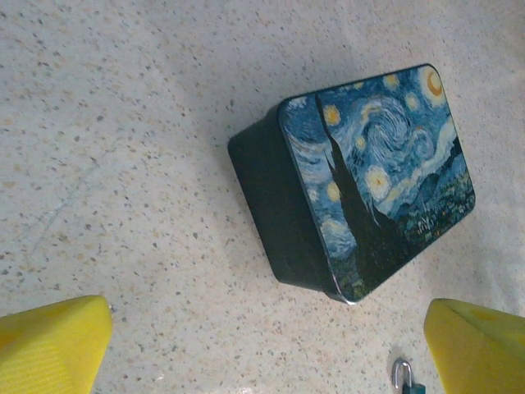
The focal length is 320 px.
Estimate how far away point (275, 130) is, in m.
0.181
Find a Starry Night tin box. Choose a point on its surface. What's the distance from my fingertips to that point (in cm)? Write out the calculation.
Where the fingertips would meet: pixel (266, 313), depth ≈ 9.3 cm
Starry Night tin box: pixel (353, 172), depth ≈ 20.0 cm
Forward = object depth - fingertip depth = 20.0 - 9.3 = 10.7 cm
Right of the fingertips ≈ 5.6 cm
Down from the fingertips ≈ -4.9 cm
Total distance = sqrt(forward^2 + right^2 + down^2) = sqrt(10.7^2 + 5.6^2 + (-4.9)^2) = 13.0 cm
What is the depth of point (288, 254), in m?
0.219
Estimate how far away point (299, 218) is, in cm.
19.2
